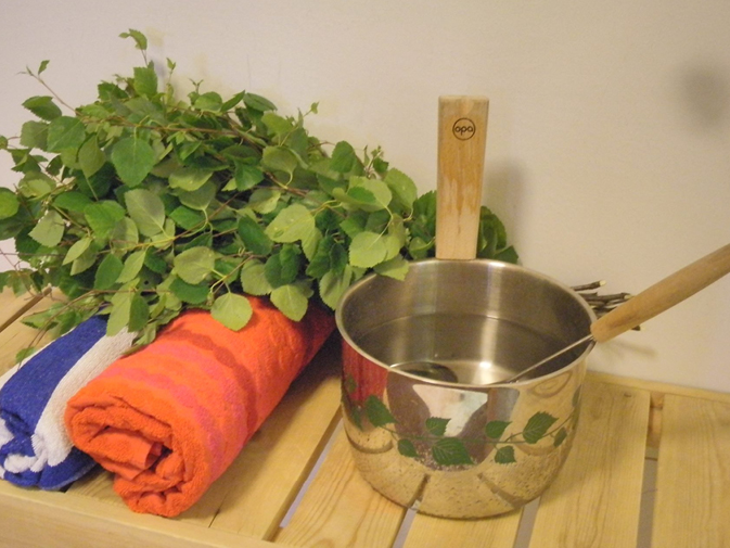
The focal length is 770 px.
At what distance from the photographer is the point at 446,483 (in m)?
0.52

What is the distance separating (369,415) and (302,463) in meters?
0.10

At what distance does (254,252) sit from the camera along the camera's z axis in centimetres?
62

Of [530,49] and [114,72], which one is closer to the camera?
[530,49]

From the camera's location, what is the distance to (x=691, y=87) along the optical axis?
1.97 feet

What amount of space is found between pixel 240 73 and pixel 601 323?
0.40 metres

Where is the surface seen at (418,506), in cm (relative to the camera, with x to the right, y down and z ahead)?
(4, 17, 55)

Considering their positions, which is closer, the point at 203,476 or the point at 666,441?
the point at 203,476

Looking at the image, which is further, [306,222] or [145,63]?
[145,63]

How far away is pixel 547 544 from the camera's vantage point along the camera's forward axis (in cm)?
54

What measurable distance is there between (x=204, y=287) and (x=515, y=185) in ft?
0.92

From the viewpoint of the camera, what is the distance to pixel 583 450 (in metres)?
0.63

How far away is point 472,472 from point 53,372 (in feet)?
1.03

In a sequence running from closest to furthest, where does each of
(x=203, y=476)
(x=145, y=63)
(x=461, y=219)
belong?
(x=203, y=476) → (x=461, y=219) → (x=145, y=63)

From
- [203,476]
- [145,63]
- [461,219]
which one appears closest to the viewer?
[203,476]

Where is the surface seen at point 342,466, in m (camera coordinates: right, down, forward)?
(-0.02, 0.15, 0.61)

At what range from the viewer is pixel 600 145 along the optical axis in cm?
64

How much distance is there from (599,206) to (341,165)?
226mm

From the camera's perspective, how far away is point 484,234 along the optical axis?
2.18 ft

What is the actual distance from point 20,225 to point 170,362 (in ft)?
0.66

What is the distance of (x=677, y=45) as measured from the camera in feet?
1.94

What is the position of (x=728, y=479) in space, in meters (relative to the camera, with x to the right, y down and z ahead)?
(0.28, 0.16, 0.60)

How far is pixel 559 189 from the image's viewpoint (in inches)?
26.2
